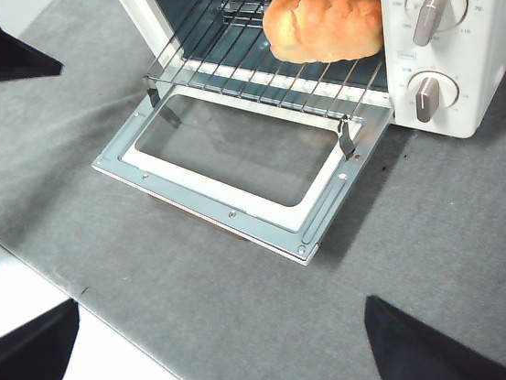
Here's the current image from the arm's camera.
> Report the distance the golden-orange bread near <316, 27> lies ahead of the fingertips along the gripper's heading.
~26.6 cm
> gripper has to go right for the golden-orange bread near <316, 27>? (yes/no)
yes
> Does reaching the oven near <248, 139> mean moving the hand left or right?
right
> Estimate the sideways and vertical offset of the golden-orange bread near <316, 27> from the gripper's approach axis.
7.8 cm to the right, 9.0 cm up
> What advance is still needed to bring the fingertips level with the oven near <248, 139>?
~36.1 cm
